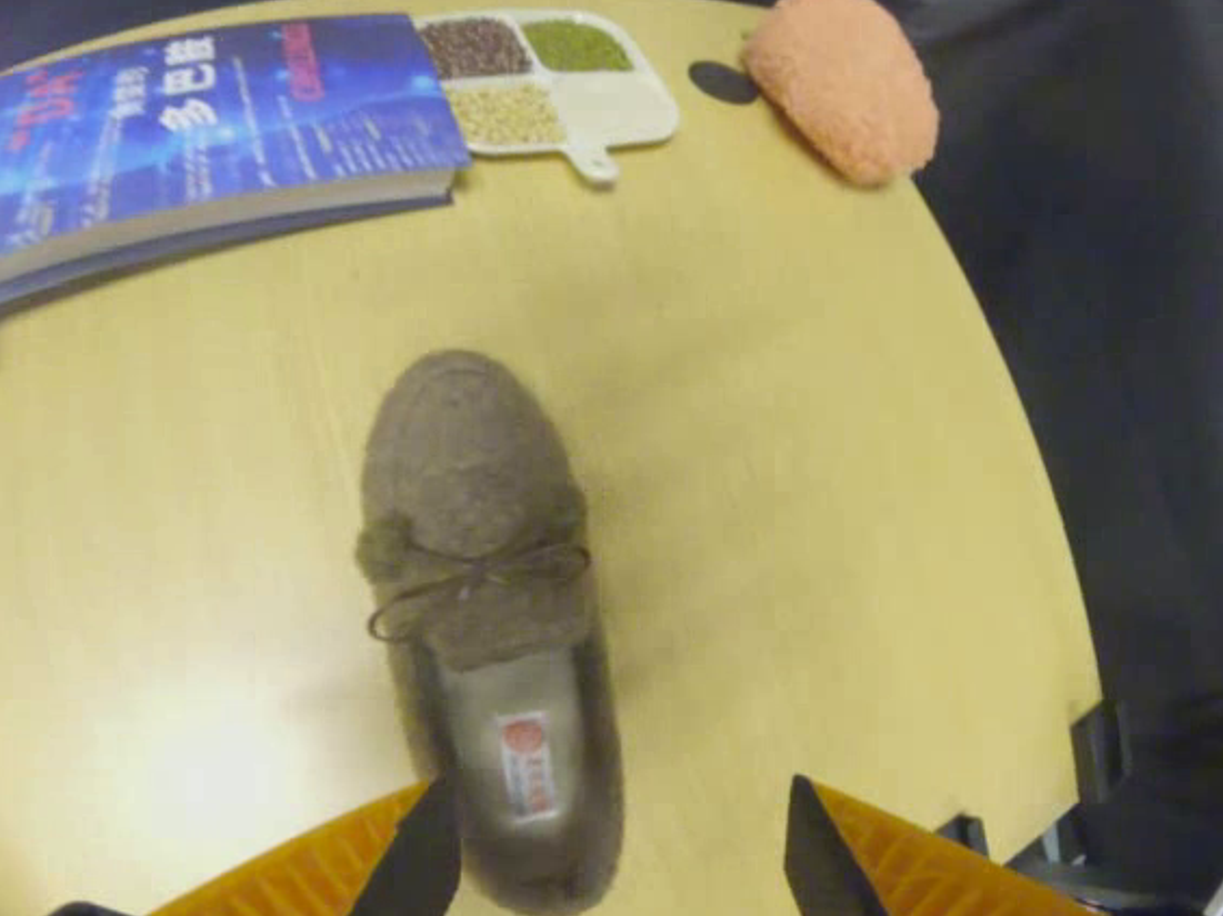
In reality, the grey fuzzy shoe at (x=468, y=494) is 6.7 centimeters wide.
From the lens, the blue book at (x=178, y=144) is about 21.8 centimeters away.
